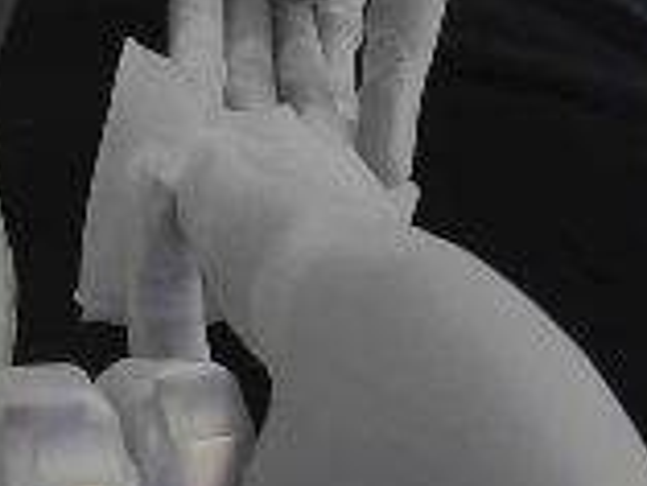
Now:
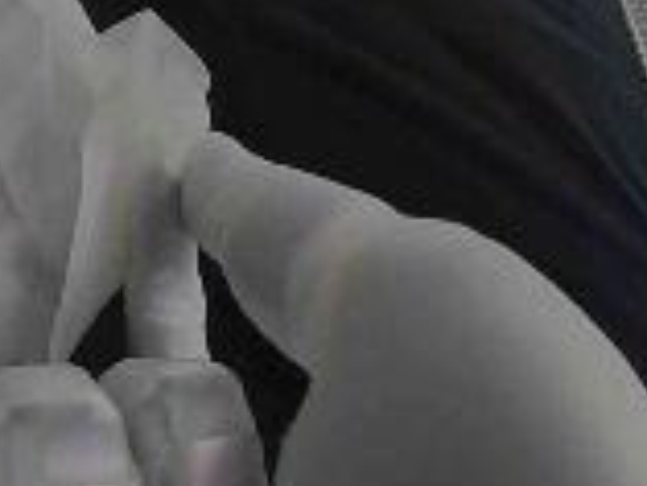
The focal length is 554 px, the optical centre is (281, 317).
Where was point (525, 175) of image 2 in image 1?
[601, 90]
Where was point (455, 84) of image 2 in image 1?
[513, 23]
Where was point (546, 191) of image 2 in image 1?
[624, 98]
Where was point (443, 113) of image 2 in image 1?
[508, 59]
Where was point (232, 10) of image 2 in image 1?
hidden
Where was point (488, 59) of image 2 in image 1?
out of view
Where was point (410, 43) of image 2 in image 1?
out of view
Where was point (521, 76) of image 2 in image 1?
out of view
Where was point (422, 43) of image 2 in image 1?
out of view
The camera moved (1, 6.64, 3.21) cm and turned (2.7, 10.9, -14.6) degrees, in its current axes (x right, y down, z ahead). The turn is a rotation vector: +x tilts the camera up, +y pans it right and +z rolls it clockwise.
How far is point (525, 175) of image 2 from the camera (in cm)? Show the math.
Same point in image 1: (601, 90)
Lens distortion: too large to triangulate
Depth by eye ≈ 107.7 cm
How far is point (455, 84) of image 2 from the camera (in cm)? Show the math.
Same point in image 1: (513, 23)
Lens distortion: too large to triangulate
Depth by eye ≈ 106.8 cm
